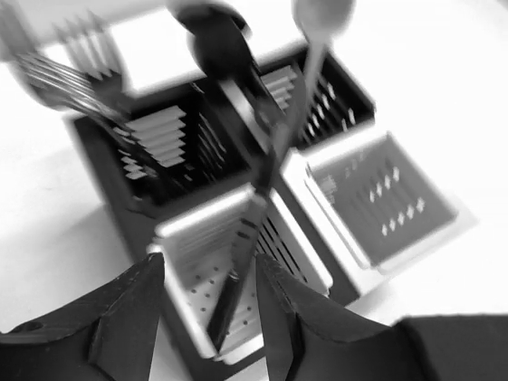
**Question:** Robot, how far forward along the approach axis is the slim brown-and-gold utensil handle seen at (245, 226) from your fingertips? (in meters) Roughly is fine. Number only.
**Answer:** 0.06

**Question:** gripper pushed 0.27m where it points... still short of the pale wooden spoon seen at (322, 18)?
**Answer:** Nope.

